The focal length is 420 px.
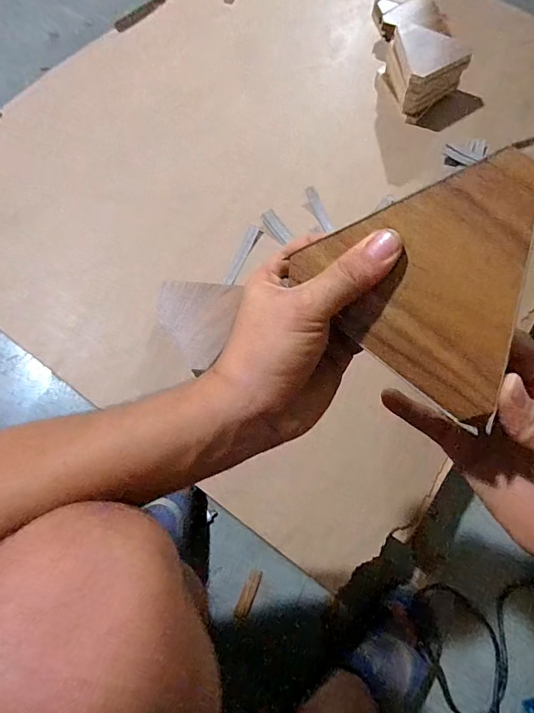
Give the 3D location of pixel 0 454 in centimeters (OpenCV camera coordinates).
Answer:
(-17.3, 6.4, 27.9)

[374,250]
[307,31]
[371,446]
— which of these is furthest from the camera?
[307,31]

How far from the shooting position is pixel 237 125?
2.499ft

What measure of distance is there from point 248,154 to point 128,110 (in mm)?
235

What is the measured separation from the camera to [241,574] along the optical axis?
24.68 inches

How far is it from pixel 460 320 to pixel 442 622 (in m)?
0.577

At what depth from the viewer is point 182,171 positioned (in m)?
0.738

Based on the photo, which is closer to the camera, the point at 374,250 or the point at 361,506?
the point at 374,250

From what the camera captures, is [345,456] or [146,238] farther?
[146,238]

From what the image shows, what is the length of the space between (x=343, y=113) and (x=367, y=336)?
0.715 metres

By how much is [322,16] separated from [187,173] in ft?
1.707

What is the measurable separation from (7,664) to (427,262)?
0.261m

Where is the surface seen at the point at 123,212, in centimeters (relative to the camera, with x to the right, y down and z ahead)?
(-24.0, -24.0, 70.2)

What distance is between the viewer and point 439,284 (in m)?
0.233

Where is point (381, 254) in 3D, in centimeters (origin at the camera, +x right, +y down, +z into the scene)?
(6.4, -5.6, 23.0)

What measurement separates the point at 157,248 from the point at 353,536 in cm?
51.6

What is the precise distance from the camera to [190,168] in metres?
0.741

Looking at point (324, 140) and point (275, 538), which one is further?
point (324, 140)

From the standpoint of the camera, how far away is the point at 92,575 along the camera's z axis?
19.0cm

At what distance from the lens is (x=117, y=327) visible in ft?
2.047

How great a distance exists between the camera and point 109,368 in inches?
24.40

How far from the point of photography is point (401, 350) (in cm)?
24.9

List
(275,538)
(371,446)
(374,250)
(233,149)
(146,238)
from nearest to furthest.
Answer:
(374,250) < (275,538) < (371,446) < (146,238) < (233,149)
